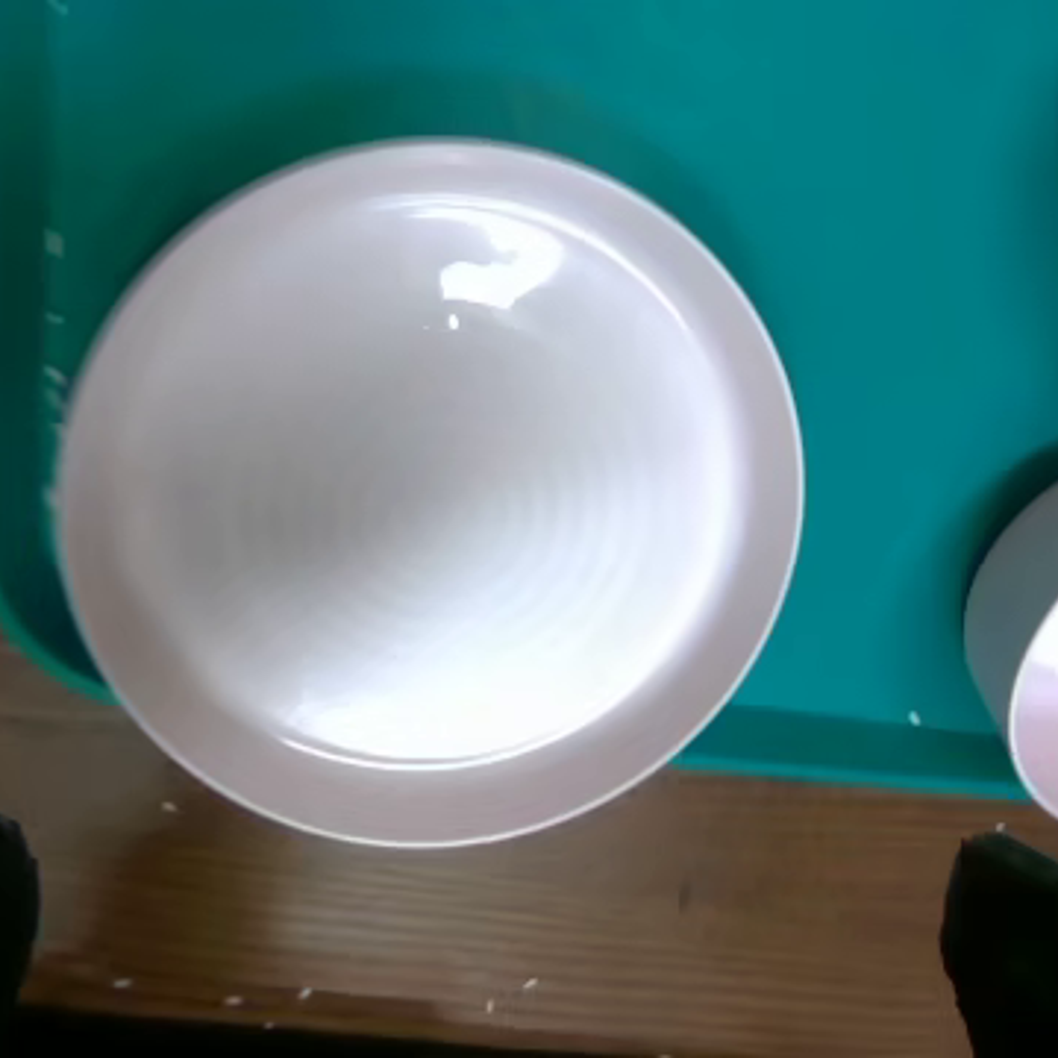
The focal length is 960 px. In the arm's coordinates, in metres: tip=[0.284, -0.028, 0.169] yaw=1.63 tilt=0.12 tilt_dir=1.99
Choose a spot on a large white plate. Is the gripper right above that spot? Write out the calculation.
Large white plate: at (430, 483)
Where the gripper would land: (421, 404)
Offset right in the picture ≈ 0.003 m
Offset up in the picture ≈ -0.022 m
Picture right, in the arm's axes = (cos(yaw), sin(yaw)) = (cos(1.63), sin(1.63)) = (-0.059, 0.998)
Picture up, in the arm's axes = (-sin(yaw), cos(yaw)) = (-0.998, -0.059)
Move = offset right × picture right + offset up × picture up = 0.003 × (-0.059, 0.998) + (-0.022) × (-0.998, -0.059) = (0.022, 0.004) m
New position = tip + move = (0.284, -0.028) + (0.022, 0.004) = (0.306, -0.024) m
Length of the move = √(0.022² + 0.004²) = 0.022 m
Lined up (within 0.02 m)? 0.022 ≥ 0.02, so no
